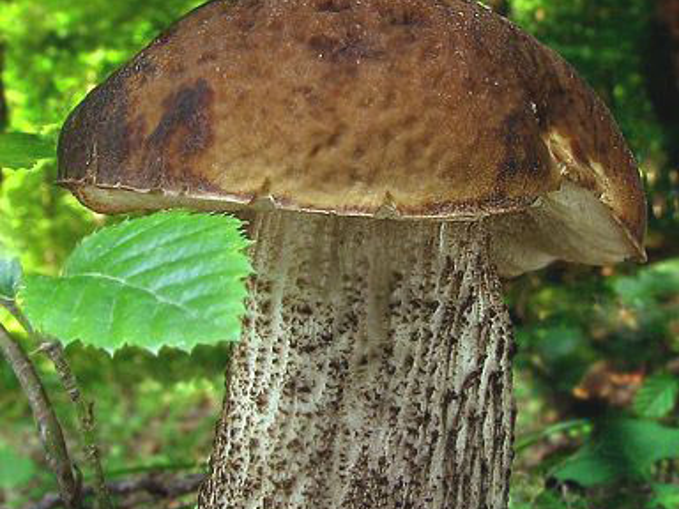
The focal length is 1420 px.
Along the viewing direction, how far away is the brown mushroom cap located at <361, 119>? Answer in a sentence.
Answer: The distance between the camera and the brown mushroom cap located at <361, 119> comes out to 24.5 centimeters.
Estimate depth: the green leaf located at <147, 285>. Answer in a sentence.
Answer: Along the camera's viewing axis, the green leaf located at <147, 285> is 22.0 centimeters out.
Estimate the camera's range to the surface at <260, 55>. Answer in a sentence.
Answer: The surface at <260, 55> appears at a camera distance of 25.2 centimeters.
